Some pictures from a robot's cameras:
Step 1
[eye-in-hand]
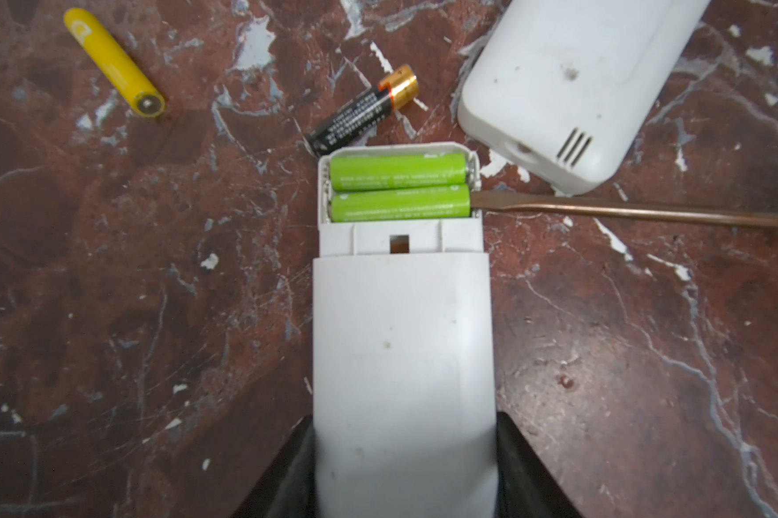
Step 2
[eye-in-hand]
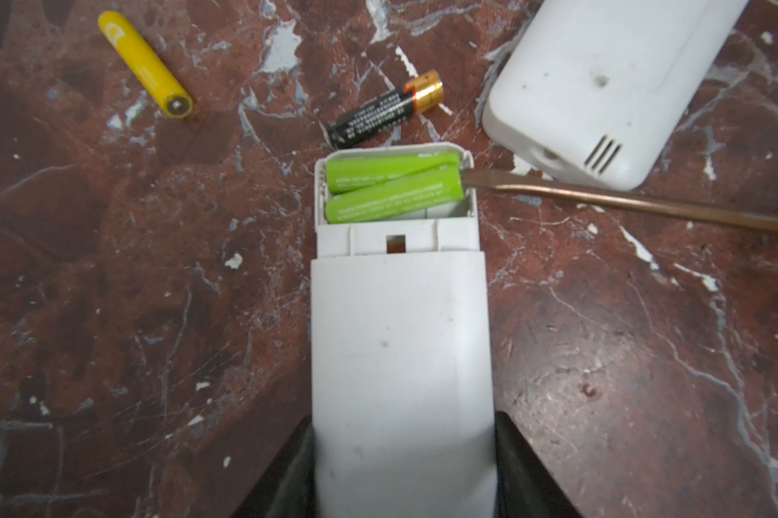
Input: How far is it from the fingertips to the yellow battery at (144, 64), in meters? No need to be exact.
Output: 0.15 meters
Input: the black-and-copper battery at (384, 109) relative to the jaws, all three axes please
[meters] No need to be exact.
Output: left: 0.01 meters, up: 0.09 meters and forward: 0.05 meters
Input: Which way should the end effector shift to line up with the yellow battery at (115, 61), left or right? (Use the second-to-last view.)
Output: left
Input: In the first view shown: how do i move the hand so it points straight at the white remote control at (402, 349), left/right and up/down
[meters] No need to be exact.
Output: left: 0.00 meters and up: 0.03 meters
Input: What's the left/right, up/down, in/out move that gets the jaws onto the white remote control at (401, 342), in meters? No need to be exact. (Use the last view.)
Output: left: 0.00 meters, up: 0.03 meters and forward: 0.00 meters
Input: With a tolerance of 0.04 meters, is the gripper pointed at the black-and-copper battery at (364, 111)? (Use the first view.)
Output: nope
